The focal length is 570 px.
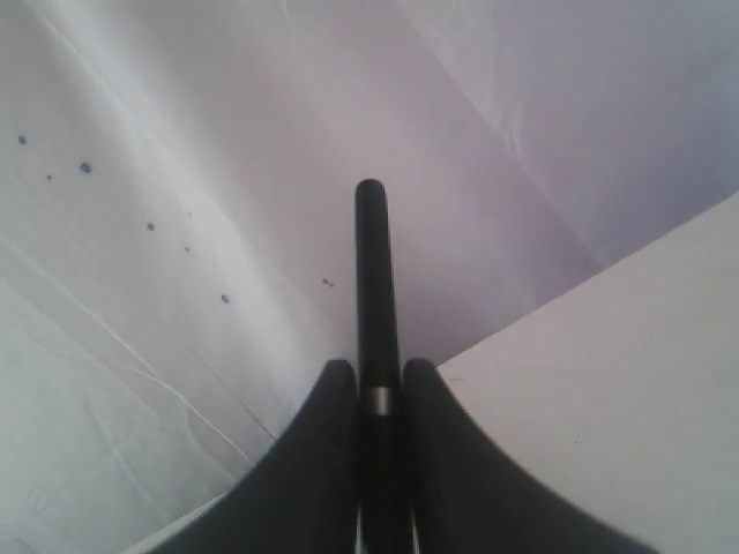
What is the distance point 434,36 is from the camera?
1.534 feet

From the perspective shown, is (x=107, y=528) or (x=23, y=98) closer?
(x=23, y=98)

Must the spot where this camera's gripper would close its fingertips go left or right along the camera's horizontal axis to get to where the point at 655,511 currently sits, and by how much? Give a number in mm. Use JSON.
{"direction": "right", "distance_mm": 126}

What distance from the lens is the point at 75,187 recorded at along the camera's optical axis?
0.58 m

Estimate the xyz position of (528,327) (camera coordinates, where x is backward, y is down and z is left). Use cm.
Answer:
(-44.4, 5.8, -12.4)

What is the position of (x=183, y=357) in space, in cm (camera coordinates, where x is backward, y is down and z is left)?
(-64.5, 11.8, 20.9)

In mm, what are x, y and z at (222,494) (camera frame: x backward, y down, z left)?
(-711, 300, 181)

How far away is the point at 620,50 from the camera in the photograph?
45.7cm

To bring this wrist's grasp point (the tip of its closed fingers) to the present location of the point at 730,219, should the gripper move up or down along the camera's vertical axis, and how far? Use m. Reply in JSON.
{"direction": "up", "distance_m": 0.056}

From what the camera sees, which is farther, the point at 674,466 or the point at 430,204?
the point at 430,204

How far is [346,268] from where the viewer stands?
56.1 centimetres

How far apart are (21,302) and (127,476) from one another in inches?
10.19

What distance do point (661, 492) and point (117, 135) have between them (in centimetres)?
51.8

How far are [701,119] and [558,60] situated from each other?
0.13 metres

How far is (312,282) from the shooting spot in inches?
22.47

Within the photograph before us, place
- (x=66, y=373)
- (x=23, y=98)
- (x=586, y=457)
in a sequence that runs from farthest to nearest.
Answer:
(x=66, y=373) > (x=23, y=98) > (x=586, y=457)

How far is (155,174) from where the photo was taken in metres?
0.56

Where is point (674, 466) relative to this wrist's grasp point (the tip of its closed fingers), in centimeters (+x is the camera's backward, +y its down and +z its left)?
(-14.7, 6.6, -14.1)

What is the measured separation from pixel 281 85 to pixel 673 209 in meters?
0.36

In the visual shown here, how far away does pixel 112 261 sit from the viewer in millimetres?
606

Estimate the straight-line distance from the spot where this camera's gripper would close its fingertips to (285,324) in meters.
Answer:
0.49

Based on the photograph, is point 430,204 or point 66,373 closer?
point 430,204

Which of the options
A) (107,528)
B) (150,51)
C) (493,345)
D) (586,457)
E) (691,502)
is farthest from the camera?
(107,528)

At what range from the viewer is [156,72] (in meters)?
0.51

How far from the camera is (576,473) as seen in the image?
0.989ft

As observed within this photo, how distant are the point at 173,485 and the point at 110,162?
41.8 cm

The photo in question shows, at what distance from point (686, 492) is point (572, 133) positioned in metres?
0.31
